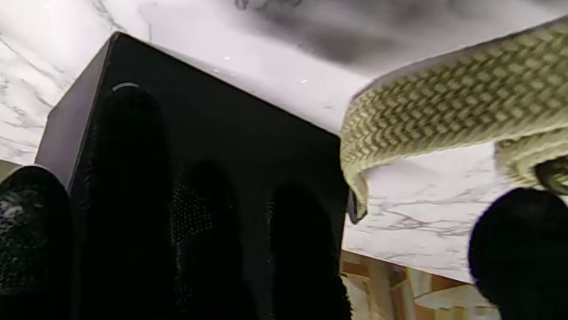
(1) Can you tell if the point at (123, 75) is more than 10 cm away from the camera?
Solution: Yes.
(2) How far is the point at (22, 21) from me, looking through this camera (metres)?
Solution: Roughly 0.175 m.
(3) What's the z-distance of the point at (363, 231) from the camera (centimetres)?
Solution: 49.0 cm from the camera.
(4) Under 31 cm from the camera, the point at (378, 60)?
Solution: Yes.
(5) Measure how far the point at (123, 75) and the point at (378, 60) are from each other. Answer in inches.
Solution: Estimated: 3.9 in.
